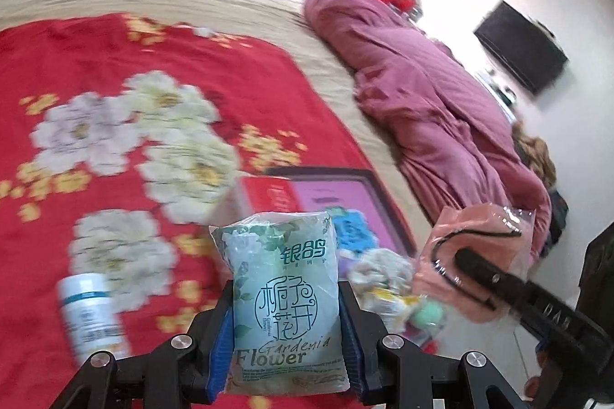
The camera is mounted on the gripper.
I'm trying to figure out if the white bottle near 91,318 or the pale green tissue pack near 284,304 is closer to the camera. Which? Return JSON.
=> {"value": "pale green tissue pack"}
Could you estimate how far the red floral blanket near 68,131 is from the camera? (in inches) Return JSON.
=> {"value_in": 10.6}
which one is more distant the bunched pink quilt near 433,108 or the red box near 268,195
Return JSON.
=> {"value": "bunched pink quilt"}
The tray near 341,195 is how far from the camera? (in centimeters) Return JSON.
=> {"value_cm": 45.1}
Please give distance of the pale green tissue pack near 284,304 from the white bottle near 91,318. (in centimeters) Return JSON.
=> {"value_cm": 17.4}
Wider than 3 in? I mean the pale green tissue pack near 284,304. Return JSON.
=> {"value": false}
